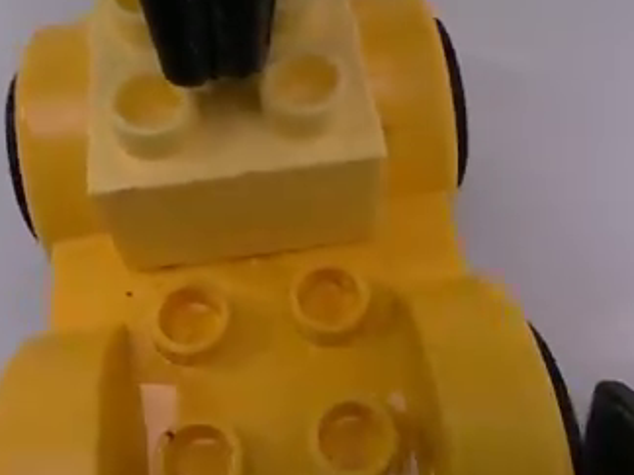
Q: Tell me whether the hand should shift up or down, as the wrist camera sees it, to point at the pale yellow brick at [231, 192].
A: up
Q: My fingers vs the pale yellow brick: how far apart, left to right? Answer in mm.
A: 9 mm to the left
